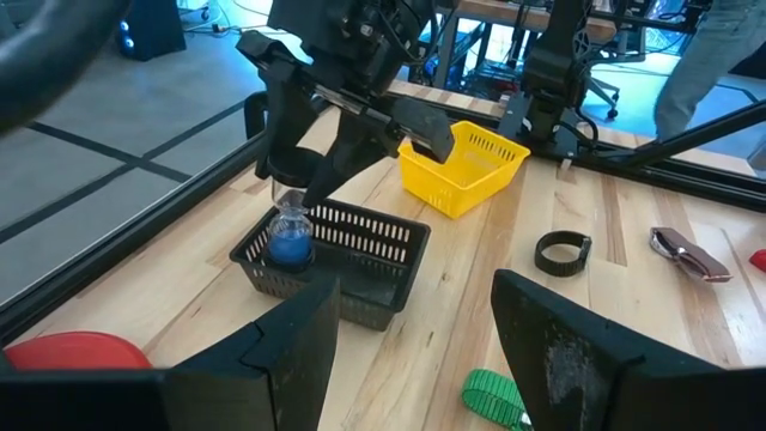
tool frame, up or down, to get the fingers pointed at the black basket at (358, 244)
Down.
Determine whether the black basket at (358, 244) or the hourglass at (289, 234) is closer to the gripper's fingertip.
The hourglass.
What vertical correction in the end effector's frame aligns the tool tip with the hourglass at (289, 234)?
Down: 6.8 cm.
